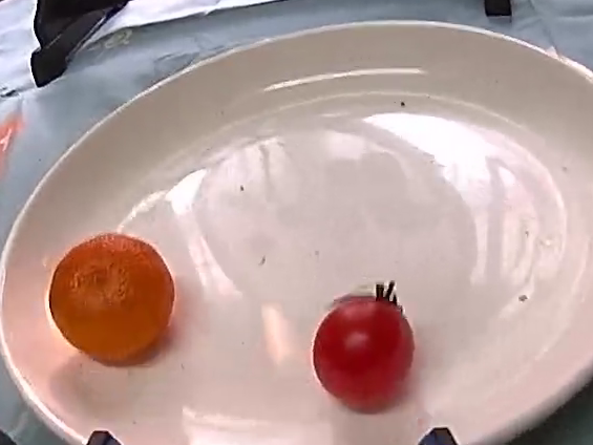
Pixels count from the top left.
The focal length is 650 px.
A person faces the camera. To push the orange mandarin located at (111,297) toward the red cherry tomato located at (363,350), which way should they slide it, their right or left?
left
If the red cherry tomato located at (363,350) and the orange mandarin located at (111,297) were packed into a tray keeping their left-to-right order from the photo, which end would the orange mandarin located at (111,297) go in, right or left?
left
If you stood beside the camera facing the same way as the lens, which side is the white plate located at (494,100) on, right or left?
right
